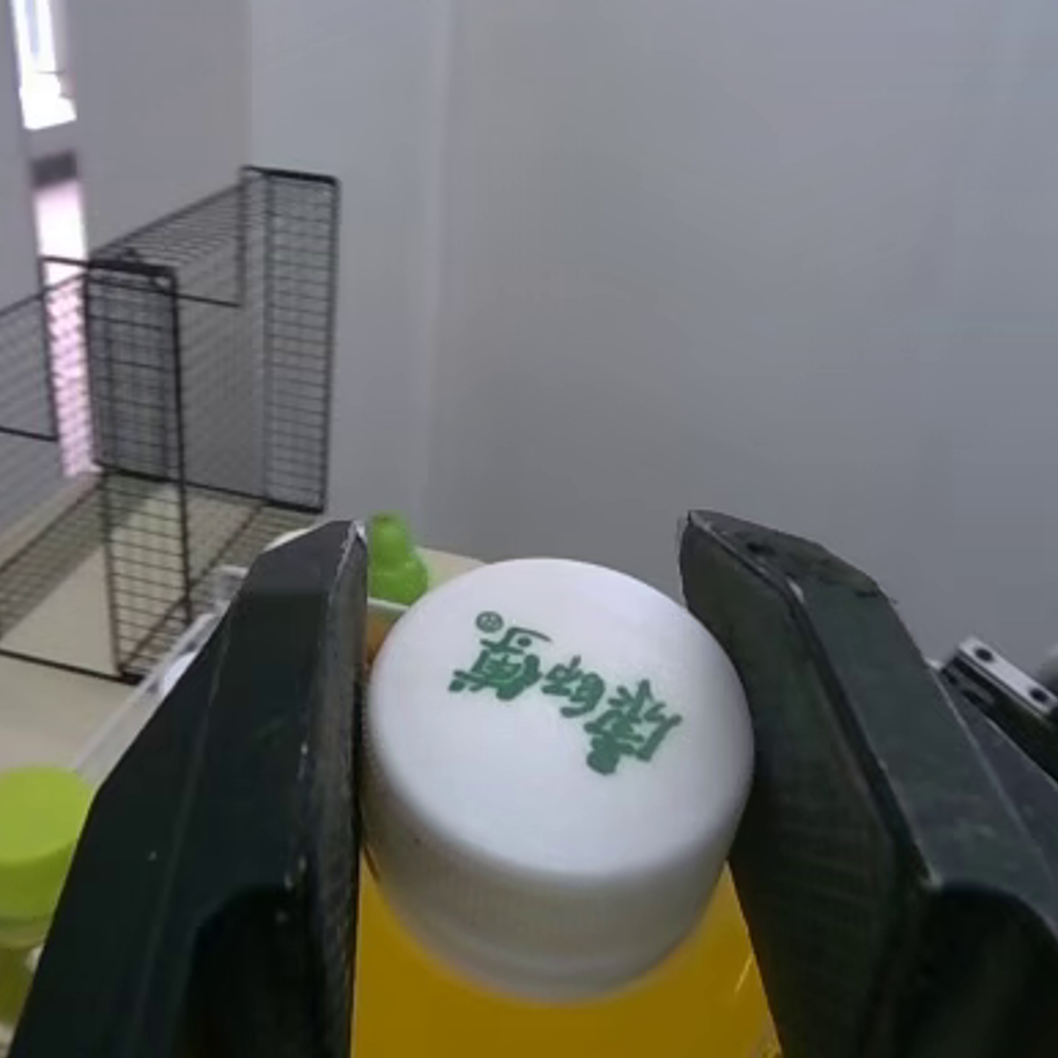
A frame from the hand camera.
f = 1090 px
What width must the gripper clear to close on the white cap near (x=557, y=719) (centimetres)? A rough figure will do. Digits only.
3
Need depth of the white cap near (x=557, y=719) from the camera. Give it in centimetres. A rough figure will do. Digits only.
8
